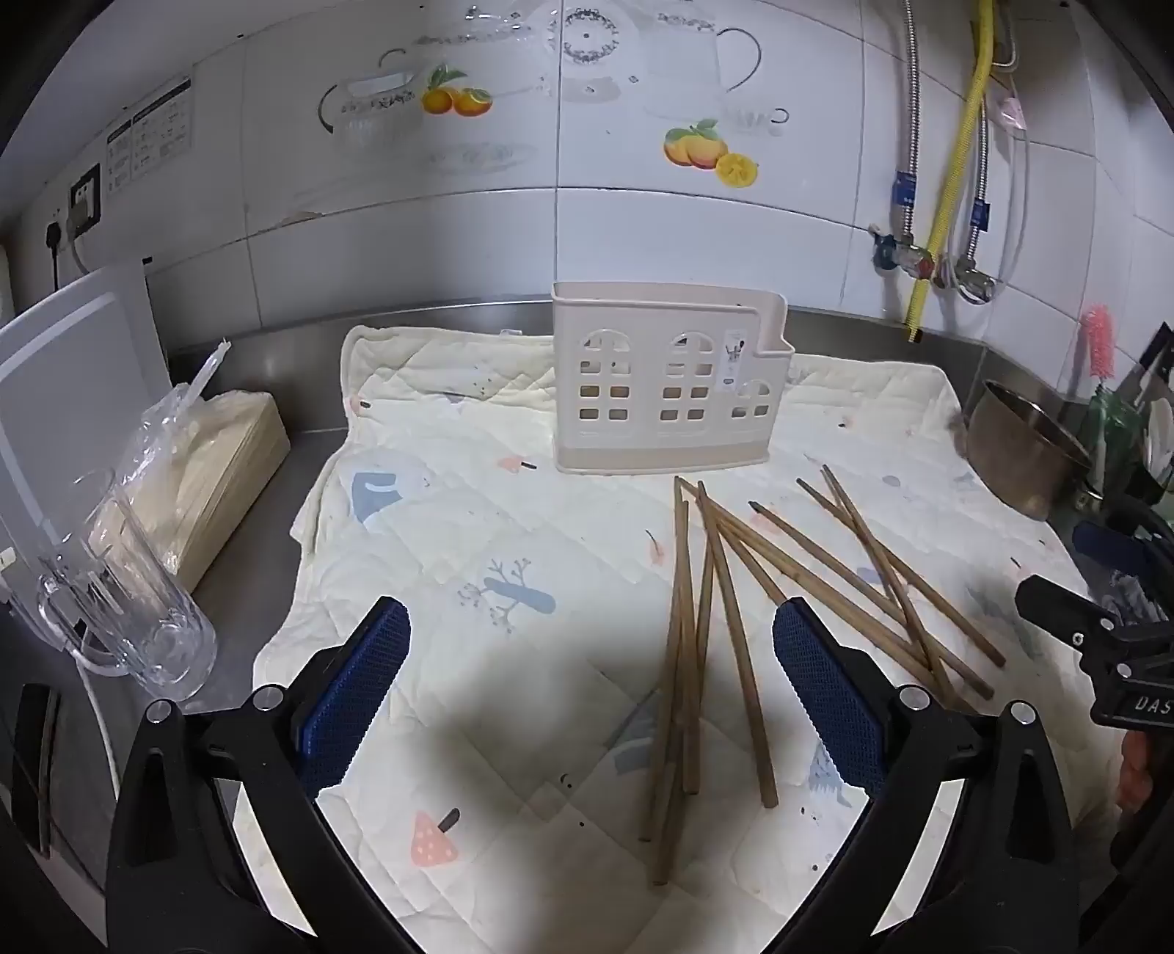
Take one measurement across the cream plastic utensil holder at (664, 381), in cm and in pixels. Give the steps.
Physical size ≈ 15.7 cm
Edges: (672, 283), (672, 473)
Size in pixels = 473 - 283 = 190 px
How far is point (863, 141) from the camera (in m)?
0.328
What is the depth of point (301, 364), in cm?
38.6
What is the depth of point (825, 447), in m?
0.415
